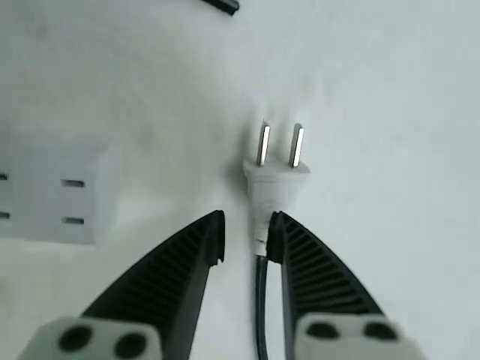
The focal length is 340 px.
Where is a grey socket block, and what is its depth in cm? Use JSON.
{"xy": [58, 185], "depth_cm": 10.3}
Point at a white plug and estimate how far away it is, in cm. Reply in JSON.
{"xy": [275, 179], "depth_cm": 13.0}
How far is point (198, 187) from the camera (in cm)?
13.0
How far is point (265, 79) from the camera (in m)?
0.122
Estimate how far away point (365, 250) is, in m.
0.150
